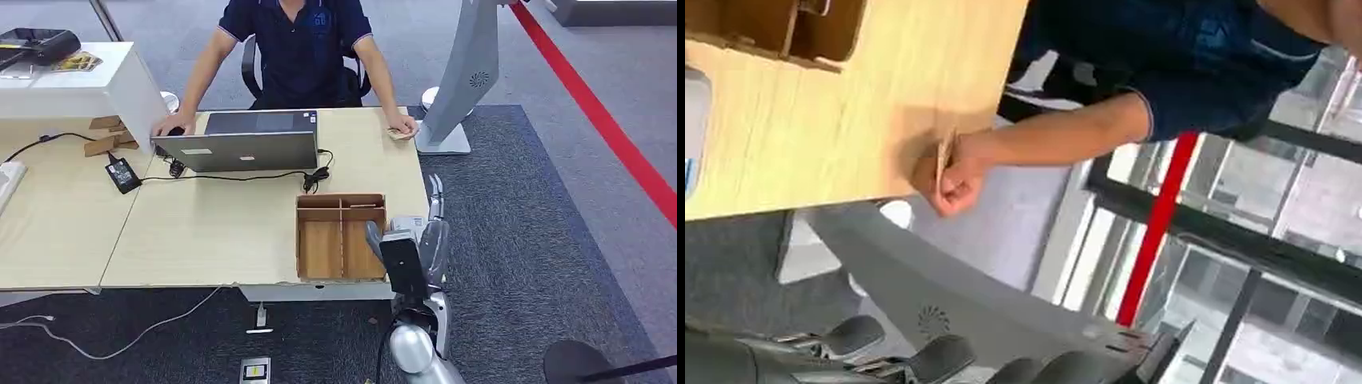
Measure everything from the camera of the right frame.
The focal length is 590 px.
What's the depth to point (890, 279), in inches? 49.6
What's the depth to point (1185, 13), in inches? 31.3
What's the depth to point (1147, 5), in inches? 31.9
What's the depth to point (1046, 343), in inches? 42.6
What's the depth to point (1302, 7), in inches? 28.4
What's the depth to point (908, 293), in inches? 48.8
